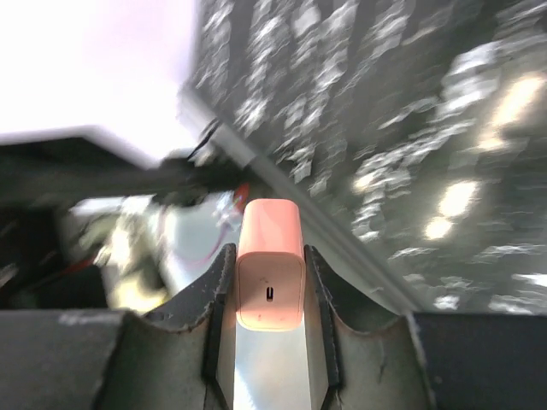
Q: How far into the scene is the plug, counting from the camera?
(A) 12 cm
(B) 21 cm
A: A
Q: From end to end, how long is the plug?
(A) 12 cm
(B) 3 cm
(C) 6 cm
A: C
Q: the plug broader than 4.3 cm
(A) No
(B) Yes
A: A
